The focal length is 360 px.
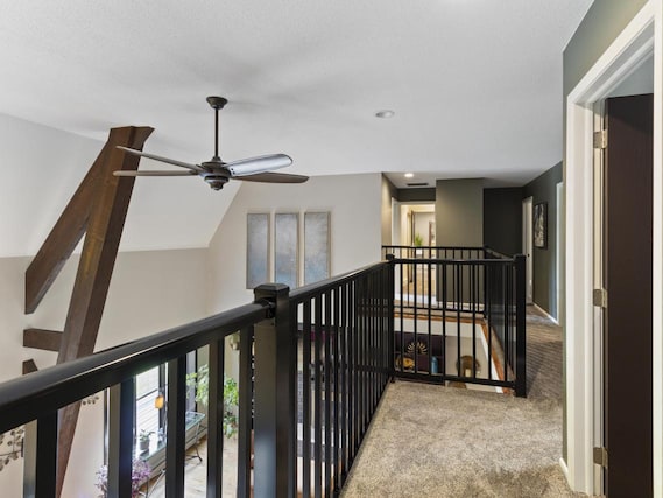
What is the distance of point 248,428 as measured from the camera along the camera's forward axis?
0.93m

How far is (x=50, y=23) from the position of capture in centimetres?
188

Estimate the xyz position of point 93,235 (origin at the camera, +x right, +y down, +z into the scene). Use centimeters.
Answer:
(-220, -13, 337)

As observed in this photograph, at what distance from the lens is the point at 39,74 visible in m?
2.43

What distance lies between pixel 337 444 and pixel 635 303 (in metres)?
1.44

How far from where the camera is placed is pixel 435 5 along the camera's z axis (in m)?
1.70

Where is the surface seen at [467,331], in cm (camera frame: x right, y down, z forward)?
(228, 138, 600)

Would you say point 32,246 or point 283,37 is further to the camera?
point 32,246

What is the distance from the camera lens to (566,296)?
1.72 metres

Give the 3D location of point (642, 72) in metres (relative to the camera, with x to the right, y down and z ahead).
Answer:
(1.43, -0.81, 1.64)

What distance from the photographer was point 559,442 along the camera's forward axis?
6.64 feet

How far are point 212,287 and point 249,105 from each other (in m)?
4.85

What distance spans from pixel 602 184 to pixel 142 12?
90.8 inches

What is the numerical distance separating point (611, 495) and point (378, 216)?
15.7 feet

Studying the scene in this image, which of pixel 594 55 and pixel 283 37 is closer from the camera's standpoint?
pixel 594 55

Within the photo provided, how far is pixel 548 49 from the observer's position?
2074 millimetres

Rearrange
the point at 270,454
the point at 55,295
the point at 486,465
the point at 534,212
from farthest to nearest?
the point at 534,212 → the point at 55,295 → the point at 486,465 → the point at 270,454

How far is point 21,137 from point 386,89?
330 cm

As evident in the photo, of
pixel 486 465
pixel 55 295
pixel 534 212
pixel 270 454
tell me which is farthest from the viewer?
pixel 534 212

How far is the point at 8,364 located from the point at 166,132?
10.4 feet

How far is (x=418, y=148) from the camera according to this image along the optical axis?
14.5 feet

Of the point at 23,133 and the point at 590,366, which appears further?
the point at 23,133

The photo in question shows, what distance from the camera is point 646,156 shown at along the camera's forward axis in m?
1.52
